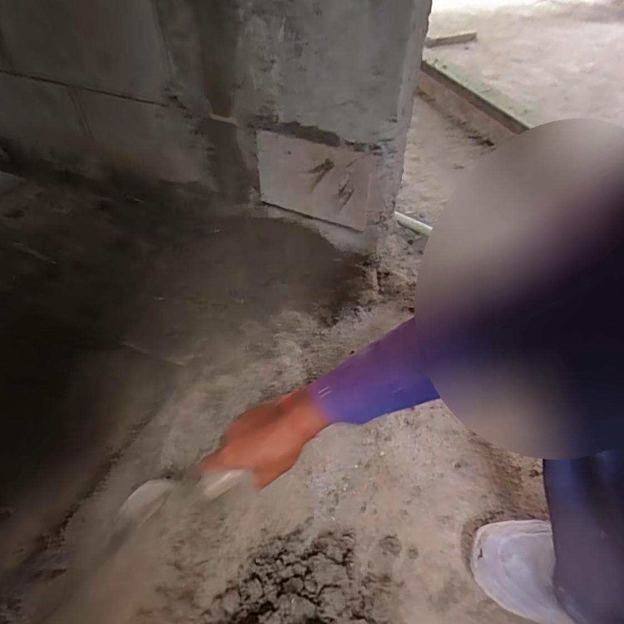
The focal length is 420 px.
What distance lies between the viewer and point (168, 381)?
2.224 feet

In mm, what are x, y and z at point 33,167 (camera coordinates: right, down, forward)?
(-763, -395, 1147)

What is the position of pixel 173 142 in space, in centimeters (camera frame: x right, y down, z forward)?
(-29.5, -36.3, 89.6)

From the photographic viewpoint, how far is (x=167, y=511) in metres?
0.539

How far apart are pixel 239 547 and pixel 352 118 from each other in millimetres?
641

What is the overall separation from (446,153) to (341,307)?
2.342 ft

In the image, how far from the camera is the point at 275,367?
0.689 meters

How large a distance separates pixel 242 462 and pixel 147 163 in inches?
30.41

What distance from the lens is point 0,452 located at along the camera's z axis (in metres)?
0.610

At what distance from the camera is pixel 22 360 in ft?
2.334

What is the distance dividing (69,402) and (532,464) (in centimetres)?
70.3

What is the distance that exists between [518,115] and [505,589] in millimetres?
1098

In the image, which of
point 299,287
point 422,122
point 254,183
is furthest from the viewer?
point 422,122

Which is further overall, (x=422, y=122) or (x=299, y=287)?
(x=422, y=122)

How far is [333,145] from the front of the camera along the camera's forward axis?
712 millimetres

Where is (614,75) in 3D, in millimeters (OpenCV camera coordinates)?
(1094, -855, 1516)

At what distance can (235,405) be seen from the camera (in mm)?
646

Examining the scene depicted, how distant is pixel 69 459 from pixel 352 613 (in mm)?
442

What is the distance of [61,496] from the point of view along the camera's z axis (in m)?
0.562

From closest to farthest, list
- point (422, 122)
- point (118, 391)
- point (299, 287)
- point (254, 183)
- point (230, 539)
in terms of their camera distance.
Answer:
point (230, 539)
point (118, 391)
point (299, 287)
point (254, 183)
point (422, 122)

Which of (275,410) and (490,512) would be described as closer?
(275,410)

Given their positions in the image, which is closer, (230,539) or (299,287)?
(230,539)

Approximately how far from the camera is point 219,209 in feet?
3.061
